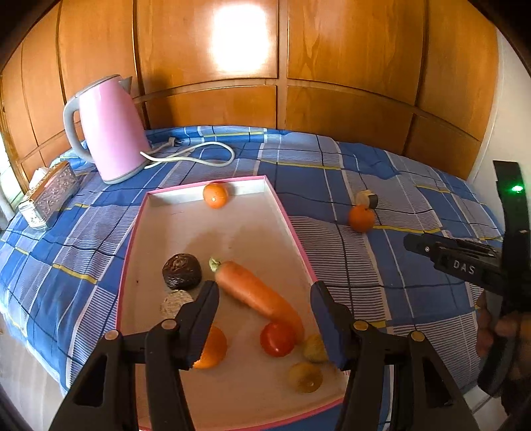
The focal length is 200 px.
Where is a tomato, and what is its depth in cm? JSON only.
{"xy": [277, 337], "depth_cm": 14.7}
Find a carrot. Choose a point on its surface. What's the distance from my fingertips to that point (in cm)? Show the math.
Where the fingertips would meet: at (263, 283), depth ≈ 13.1 cm
Carrot: at (236, 280), depth ≈ 18.0 cm
Forward = object depth − fingertip depth = 18.0 − 13.1 = 4.9 cm
Right of the fingertips ≈ -2.4 cm
Down from the fingertips ≈ 1.1 cm
Straight-line distance = √(forward² + right² + down²) = √(4.9² + (-2.4)² + 1.1²) = 5.6 cm
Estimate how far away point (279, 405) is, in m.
0.122
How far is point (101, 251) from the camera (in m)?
0.233
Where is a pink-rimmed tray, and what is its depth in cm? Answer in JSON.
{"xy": [246, 392], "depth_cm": 13.1}
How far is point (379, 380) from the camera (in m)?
0.043
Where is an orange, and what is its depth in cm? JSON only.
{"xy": [214, 350], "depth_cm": 13.4}
